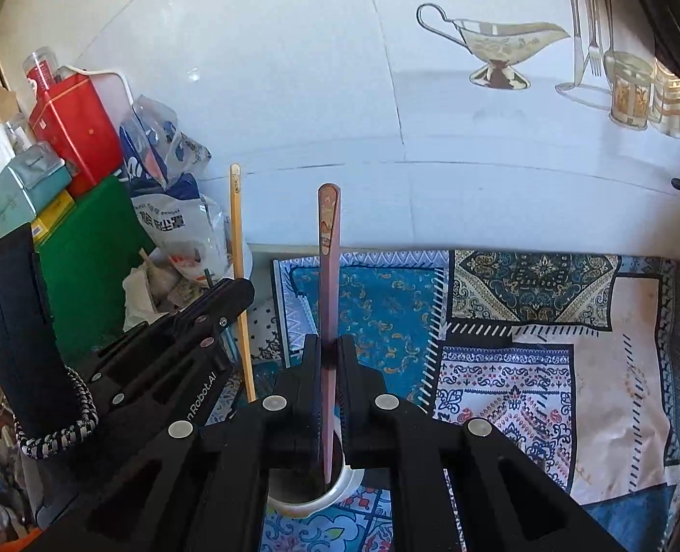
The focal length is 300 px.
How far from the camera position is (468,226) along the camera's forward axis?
12.82 inches

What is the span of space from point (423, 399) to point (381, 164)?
255mm

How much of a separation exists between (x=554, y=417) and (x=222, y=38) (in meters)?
0.531

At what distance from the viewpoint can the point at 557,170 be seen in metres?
0.231

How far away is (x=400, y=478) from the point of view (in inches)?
2.12

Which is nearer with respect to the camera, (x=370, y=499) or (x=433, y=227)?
(x=370, y=499)

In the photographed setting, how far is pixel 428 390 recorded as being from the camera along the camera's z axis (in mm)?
302

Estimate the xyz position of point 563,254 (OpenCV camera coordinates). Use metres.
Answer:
(0.275, -0.025, 0.292)

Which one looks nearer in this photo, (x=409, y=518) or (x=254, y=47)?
(x=409, y=518)

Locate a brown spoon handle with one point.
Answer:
[327, 260]

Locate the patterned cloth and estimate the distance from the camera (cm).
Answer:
[549, 366], 27.4 cm

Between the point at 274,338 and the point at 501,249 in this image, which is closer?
the point at 501,249

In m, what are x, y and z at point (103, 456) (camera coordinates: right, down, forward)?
(-0.081, 0.065, 0.065)

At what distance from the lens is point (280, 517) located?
23.2 cm

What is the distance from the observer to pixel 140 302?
32.8cm

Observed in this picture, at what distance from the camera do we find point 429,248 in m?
0.368

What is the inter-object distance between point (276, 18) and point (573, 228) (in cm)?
38.5

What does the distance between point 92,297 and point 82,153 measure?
0.731 ft

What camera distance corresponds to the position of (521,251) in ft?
1.054
